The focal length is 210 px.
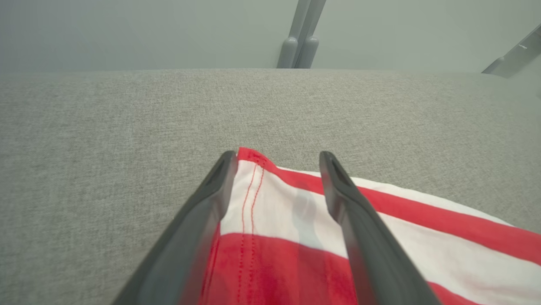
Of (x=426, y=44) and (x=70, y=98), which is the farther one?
(x=426, y=44)

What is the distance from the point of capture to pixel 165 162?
5.38 inches

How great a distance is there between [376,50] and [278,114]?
24.41 inches

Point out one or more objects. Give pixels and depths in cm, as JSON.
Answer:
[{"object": "pale wall", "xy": [123, 31], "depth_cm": 39.0}]

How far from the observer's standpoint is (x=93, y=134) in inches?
5.45

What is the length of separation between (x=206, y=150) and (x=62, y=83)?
13.7cm

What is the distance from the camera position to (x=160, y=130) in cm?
15.0

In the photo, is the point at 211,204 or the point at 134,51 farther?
the point at 134,51

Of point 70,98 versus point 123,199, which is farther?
point 70,98

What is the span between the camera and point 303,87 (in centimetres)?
21.9

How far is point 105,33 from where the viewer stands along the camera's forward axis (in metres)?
0.38

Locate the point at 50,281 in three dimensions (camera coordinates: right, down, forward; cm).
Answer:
(-10.2, 6.0, 9.2)

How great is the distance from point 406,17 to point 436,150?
56.5 centimetres

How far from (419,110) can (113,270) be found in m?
0.29

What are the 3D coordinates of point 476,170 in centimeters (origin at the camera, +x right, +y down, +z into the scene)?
(19.4, 1.7, 19.2)

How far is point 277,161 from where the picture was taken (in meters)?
0.15

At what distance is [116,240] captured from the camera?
107mm

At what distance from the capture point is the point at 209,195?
7.8 centimetres
